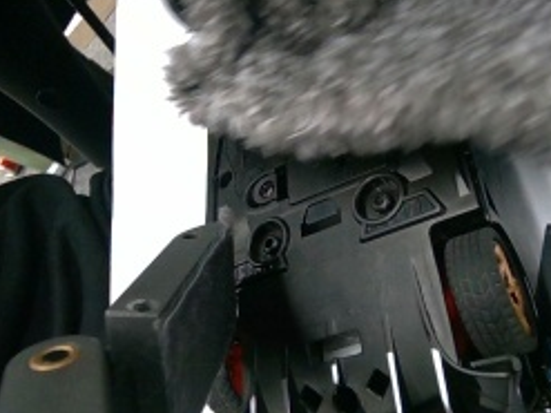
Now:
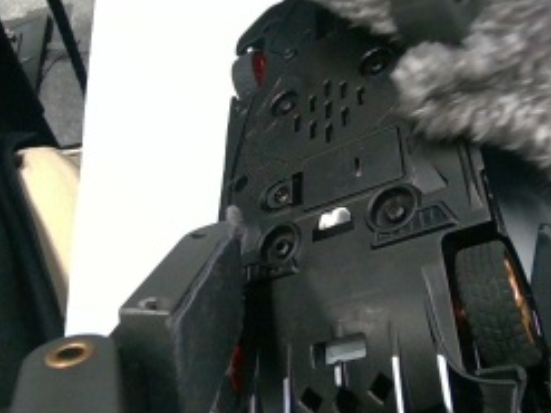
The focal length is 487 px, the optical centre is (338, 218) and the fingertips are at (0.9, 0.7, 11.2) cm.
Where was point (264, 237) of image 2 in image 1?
[252, 234]
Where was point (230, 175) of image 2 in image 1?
[215, 170]
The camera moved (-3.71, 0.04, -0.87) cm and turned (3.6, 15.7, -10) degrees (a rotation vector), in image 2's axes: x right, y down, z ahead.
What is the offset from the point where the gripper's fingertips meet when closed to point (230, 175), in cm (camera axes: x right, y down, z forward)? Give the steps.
Same point in image 1: (215, 170)
Lens distortion: small
With the camera's turn undone = (215, 170) rotated by (-3.6, -15.7, 10) degrees = (69, 162)
Shift in x = 69 - 230 = -161 px
Pixels from centre = 69 - 338 = -269 px
Depth = (focal length * move right - pixels from centre * move ahead) / shift = (487 * (-3.71) - (-269) * (-0.87)) / (-161) = (-1806.77 - 234.03) / (-161) = -2040.8 / (-161) = 12.7 cm
Right of the camera = (x - centre x) * depth / focal length = (230 - 338) * 12.7 / 487 = -2.8 cm
Down from the camera = (y - centre y) * depth / focal length = (175 - 218) * 12.7 / 487 = -1.1 cm
Offset = (right, down, depth) - fingertips = (-2.8, -1.1, 12.7) - (0.9, 0.7, 11.2) = (-3.7, -1.8, 1.5) cm
Between the fingers? no
